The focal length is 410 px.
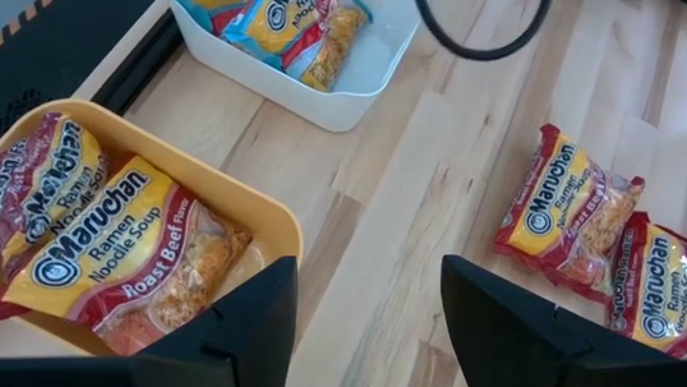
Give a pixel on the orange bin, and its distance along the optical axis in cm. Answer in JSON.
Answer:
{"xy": [264, 226], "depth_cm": 31.2}

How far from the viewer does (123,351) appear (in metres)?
0.246

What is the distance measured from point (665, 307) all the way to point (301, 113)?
1.214ft

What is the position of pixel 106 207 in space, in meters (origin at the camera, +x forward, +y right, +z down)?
(0.265, -0.156, 0.009)

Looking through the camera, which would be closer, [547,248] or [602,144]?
[547,248]

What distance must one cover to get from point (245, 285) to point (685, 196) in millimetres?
553

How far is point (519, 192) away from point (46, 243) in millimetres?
385

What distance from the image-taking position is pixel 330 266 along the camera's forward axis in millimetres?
354

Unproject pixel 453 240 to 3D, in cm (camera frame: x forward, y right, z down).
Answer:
(38.8, 10.3, 4.4)

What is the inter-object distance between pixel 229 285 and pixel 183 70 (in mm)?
203

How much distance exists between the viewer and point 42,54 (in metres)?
0.355

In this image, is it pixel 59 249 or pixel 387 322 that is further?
pixel 387 322

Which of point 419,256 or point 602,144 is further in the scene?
point 602,144

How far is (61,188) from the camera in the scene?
0.255 metres

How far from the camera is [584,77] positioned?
494 mm

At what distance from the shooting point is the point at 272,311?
0.250 ft

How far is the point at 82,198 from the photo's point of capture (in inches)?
10.39

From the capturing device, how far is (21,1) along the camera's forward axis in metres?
0.368
